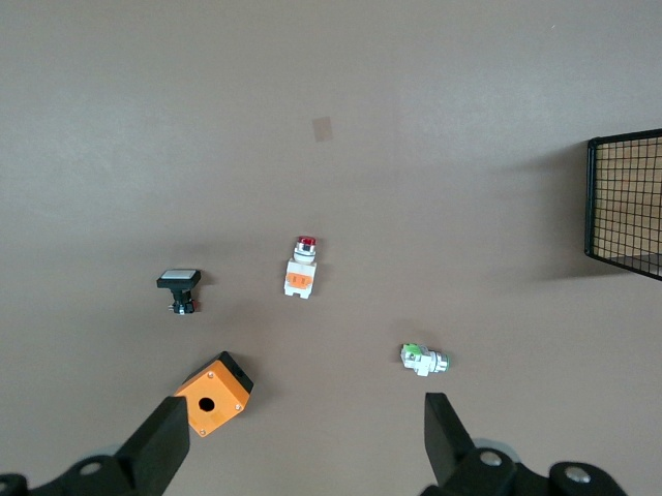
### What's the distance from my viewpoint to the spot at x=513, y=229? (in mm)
545 mm or so.

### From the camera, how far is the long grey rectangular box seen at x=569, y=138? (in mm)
I'd need a view that shows the long grey rectangular box, and this one doesn't.

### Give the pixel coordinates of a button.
x=300, y=271

